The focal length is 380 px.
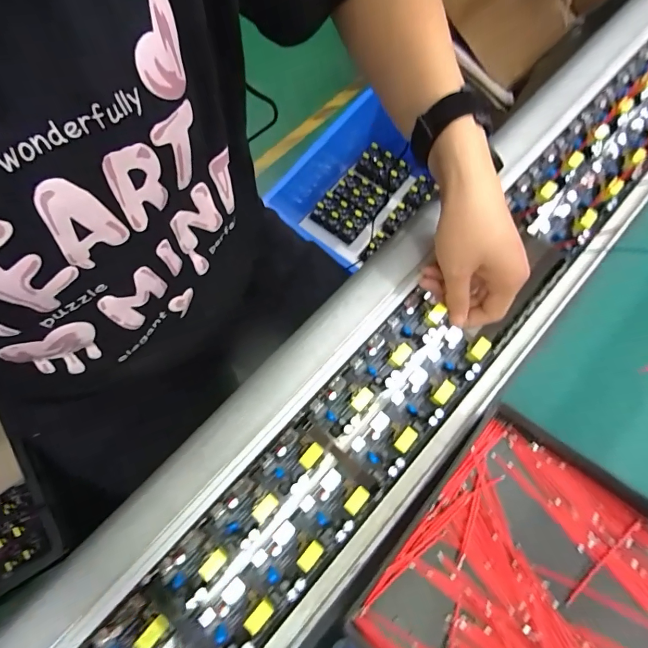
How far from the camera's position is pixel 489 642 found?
0.24 m

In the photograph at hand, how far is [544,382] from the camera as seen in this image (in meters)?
0.40

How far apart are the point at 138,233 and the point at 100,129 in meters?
0.06

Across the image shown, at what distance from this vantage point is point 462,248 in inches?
11.80

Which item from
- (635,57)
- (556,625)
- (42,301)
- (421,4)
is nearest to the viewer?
(42,301)

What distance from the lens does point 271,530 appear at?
277 mm

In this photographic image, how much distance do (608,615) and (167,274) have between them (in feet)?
1.26

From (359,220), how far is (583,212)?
0.77m

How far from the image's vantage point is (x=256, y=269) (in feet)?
1.50

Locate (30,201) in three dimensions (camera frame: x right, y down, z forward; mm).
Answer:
(-148, -61, 182)

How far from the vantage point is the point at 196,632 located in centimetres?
25.0

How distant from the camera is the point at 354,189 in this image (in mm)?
1165

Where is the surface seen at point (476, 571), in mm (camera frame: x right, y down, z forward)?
(103, 171, 263)

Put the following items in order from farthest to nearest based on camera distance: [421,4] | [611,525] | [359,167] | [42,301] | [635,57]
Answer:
[359,167], [635,57], [421,4], [611,525], [42,301]

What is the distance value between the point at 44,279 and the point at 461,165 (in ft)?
0.93

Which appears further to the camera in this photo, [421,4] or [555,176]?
[555,176]

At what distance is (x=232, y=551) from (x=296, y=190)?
103.8cm

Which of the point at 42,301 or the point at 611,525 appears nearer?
the point at 42,301

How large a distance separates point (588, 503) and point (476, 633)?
119mm

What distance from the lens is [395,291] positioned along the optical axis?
1.158ft

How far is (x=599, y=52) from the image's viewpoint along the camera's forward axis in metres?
0.52

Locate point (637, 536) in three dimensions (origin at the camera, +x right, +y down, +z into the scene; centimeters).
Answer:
(21.1, 14.5, 27.0)
